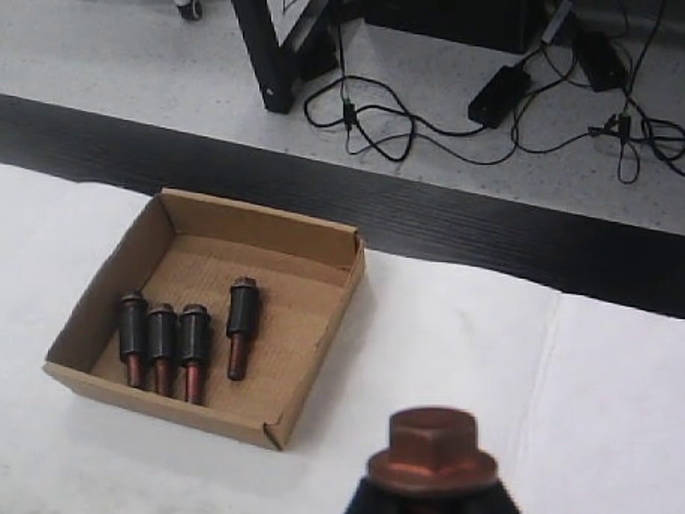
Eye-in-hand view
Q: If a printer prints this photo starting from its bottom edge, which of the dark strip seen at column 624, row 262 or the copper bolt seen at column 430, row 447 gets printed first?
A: The copper bolt.
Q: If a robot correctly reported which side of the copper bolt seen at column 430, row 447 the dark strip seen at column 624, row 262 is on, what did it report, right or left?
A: Right.
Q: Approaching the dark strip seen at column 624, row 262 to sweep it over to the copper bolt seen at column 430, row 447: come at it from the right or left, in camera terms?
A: Right.
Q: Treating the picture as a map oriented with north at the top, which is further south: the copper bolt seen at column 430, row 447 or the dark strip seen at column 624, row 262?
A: The copper bolt.
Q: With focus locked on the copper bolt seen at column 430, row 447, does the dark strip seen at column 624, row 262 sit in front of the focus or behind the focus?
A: Behind the focus.
